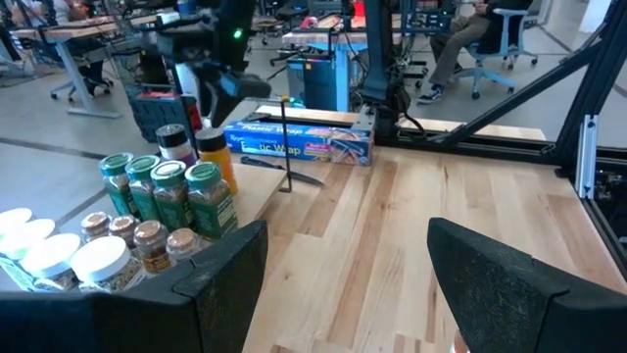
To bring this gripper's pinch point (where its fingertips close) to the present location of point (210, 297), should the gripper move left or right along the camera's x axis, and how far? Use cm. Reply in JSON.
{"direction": "left", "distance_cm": 3.1}

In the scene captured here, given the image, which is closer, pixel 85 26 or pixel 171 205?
pixel 171 205

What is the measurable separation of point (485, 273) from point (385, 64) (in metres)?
0.62

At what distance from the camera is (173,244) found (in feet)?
1.18

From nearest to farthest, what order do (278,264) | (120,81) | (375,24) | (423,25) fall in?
(278,264), (375,24), (423,25), (120,81)

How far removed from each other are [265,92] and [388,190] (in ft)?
1.05

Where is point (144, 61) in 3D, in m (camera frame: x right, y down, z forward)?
(-1.961, -1.352, 3.607)

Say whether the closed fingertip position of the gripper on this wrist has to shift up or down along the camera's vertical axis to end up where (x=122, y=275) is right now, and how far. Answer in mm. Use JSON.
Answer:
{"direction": "down", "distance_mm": 69}

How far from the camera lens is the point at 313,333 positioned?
0.37 metres

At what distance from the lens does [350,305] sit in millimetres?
404

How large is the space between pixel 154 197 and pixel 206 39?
21.5cm

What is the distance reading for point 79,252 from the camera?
284 mm

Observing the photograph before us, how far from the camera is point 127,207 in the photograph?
44.9cm

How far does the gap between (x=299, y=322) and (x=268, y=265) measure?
0.10 meters

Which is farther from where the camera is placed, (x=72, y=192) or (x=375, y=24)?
(x=72, y=192)

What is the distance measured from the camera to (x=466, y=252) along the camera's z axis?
0.08 m

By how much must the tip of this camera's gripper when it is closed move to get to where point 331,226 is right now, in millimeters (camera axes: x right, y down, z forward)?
(17, 59, 422)

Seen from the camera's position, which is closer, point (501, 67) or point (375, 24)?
point (375, 24)

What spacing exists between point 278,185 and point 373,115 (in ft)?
1.09

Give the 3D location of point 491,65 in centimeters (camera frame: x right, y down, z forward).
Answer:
(232.6, -150.8, 416.3)

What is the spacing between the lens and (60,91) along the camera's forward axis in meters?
4.10

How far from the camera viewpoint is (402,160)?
2.304 ft

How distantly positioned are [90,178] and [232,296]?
2.81 m

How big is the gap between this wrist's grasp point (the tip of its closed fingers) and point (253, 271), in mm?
35

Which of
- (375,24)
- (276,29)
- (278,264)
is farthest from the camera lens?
(276,29)

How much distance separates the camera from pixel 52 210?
202.6 centimetres

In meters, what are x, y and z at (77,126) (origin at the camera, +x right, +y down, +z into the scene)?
(-2.401, -0.528, 3.170)
